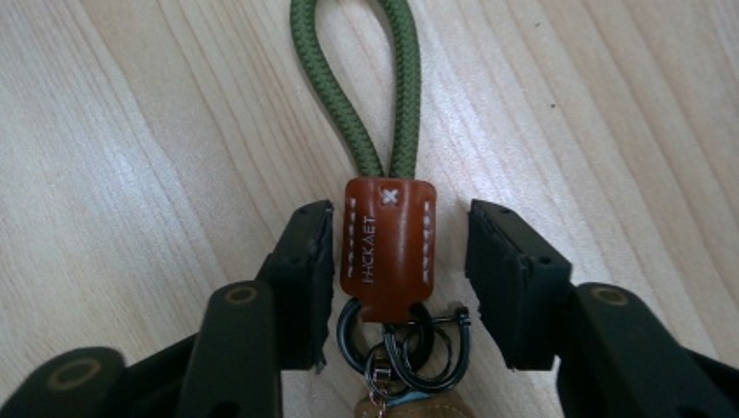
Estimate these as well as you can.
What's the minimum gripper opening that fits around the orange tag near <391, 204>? ~0.9 inches
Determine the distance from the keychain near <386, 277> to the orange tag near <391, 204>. ~0.8 inches
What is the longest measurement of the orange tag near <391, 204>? ~1.5 inches
